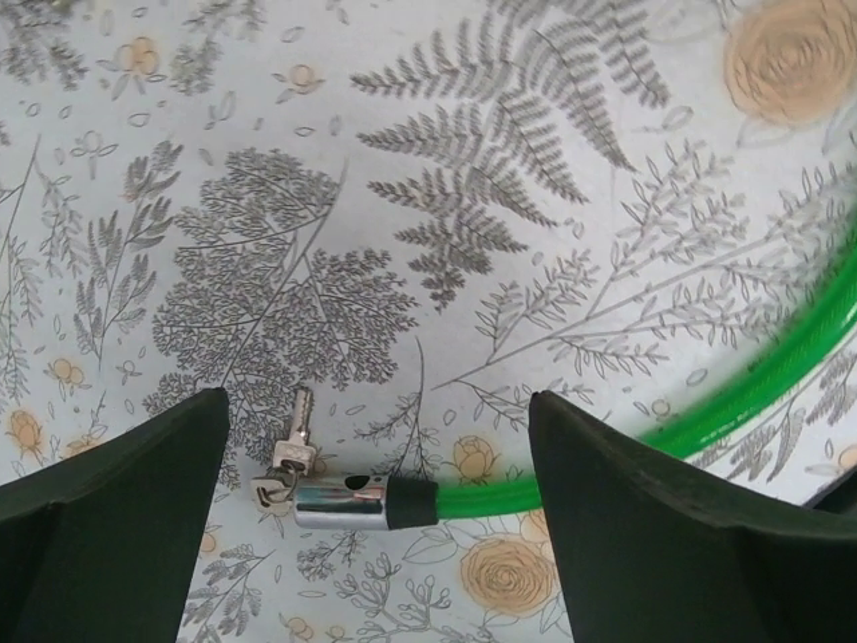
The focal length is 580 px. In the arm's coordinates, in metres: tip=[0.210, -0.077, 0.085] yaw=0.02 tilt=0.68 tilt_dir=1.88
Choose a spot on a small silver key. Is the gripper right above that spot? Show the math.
Small silver key: at (295, 456)
Spot straight below the gripper: (425, 332)
Offset right in the picture ≈ -0.055 m
Offset up in the picture ≈ -0.058 m
Picture right, in the arm's axes = (cos(yaw), sin(yaw)) = (cos(0.02), sin(0.02)) = (1.000, 0.020)
Picture up, in the arm's axes = (-sin(yaw), cos(yaw)) = (-0.020, 1.000)
Move = offset right × picture right + offset up × picture up = -0.055 × (1.000, 0.020) + (-0.058) × (-0.020, 1.000) = (-0.054, -0.059) m
Goal = tip + move = (0.210, -0.077) + (-0.054, -0.059) = (0.156, -0.136) m
Length of the move = √((-0.054)² + (-0.059)²) = 0.080 m
Lined up (within 0.02 m)? 0.080 ≥ 0.02, so no
